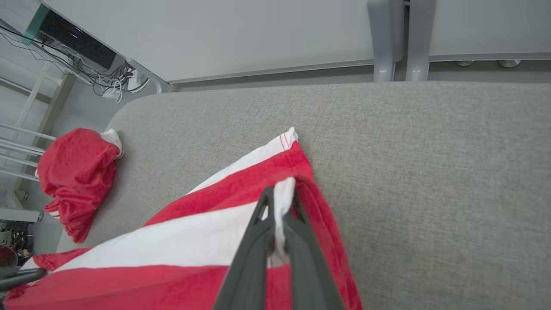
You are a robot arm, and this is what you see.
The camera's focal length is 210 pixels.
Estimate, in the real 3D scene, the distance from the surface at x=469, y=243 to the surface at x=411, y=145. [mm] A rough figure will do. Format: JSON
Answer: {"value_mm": 74}
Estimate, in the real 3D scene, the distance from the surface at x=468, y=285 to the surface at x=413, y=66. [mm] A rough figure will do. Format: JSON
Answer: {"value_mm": 452}
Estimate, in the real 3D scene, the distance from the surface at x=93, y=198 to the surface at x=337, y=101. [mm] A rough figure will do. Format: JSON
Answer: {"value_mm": 355}
